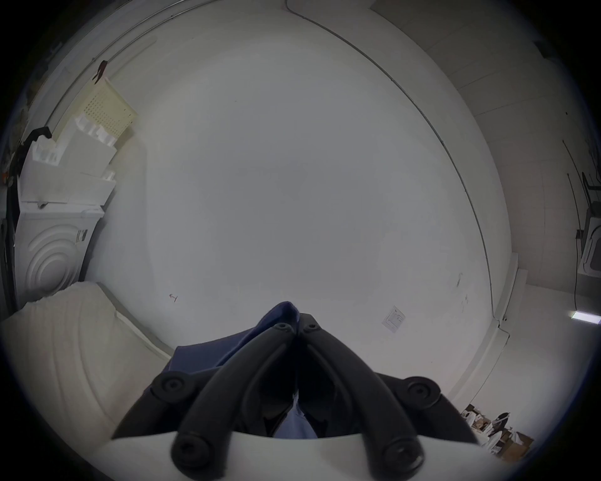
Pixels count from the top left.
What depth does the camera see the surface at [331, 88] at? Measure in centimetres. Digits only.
92.0
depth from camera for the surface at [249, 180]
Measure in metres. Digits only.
0.833
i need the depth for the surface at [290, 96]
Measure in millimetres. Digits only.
854
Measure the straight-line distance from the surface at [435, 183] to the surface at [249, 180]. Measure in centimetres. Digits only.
152.0
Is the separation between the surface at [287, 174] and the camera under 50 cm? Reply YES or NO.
NO
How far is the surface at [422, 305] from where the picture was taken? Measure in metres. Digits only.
1.246
